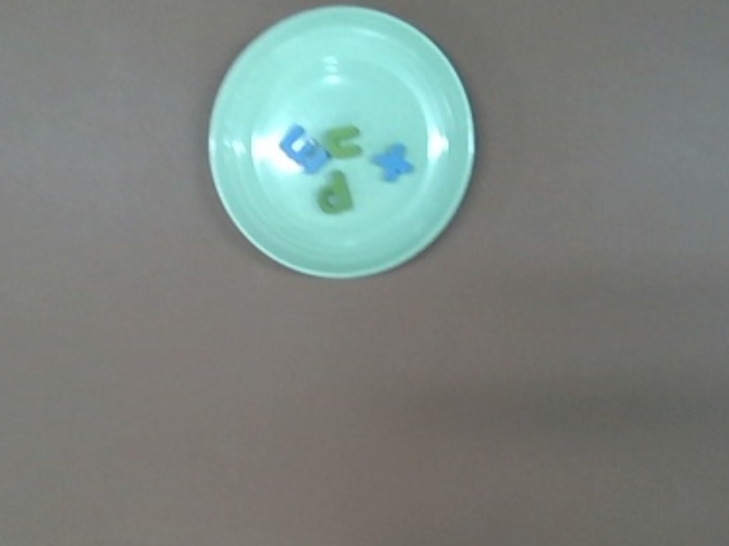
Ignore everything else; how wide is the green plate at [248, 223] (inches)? The green plate at [248, 223]: about 8 inches.
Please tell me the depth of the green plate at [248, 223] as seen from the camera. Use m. About 0.59 meters.
